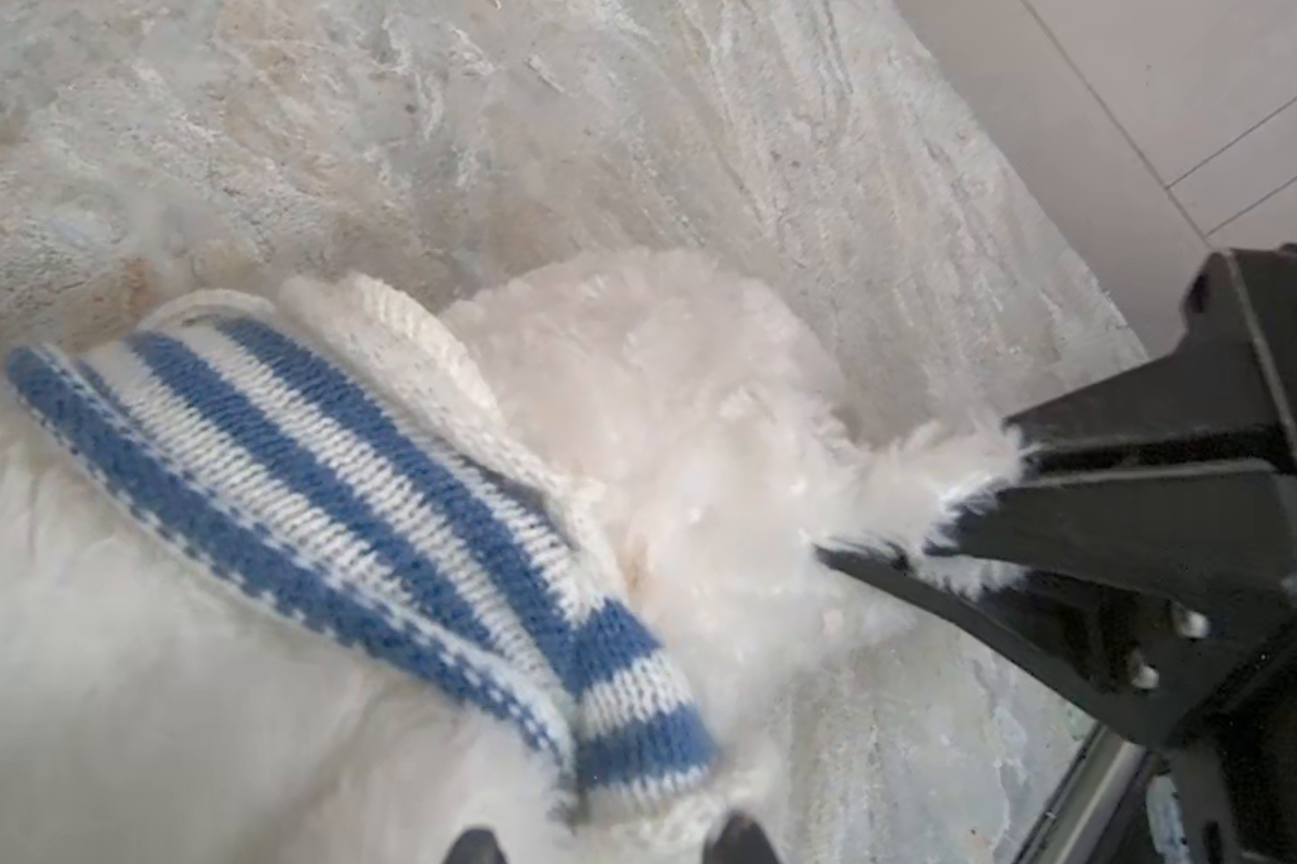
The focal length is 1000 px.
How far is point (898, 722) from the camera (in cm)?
39.0
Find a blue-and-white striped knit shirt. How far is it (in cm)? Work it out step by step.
Location: (366, 527)
Endpoints: (110, 348), (720, 762)
Apparent span = sqrt((720 - 110)**2 + (762 - 348)**2) = 737 px
Physical span ~ 11.2 cm
Depth = focal length * physical span / apparent span = 1000 * 11.2 / 737 = 15.2 cm
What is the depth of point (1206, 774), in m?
0.187
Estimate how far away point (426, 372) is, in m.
0.163
